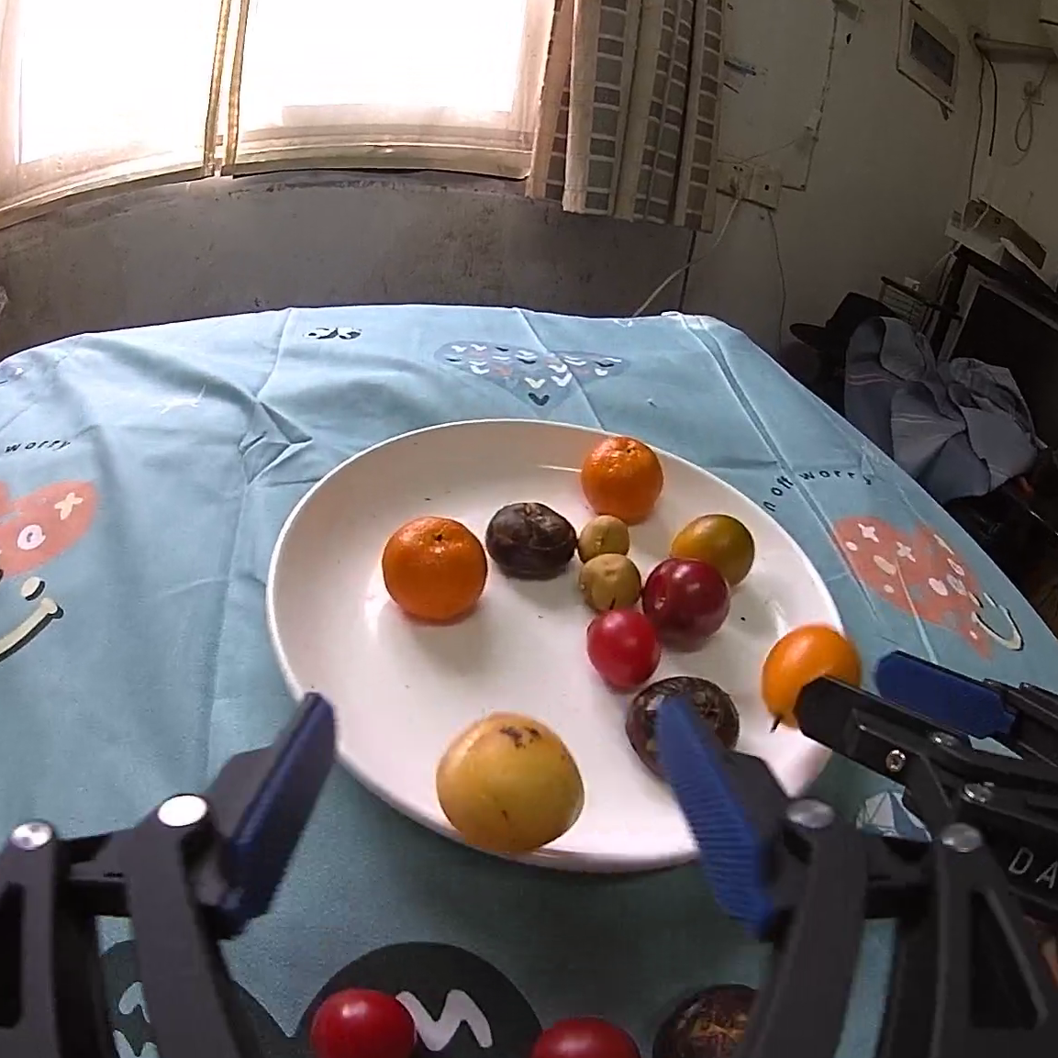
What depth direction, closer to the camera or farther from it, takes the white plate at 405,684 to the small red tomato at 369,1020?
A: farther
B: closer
B
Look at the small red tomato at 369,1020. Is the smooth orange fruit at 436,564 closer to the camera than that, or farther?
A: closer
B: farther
B
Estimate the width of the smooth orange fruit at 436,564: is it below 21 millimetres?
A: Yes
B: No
B
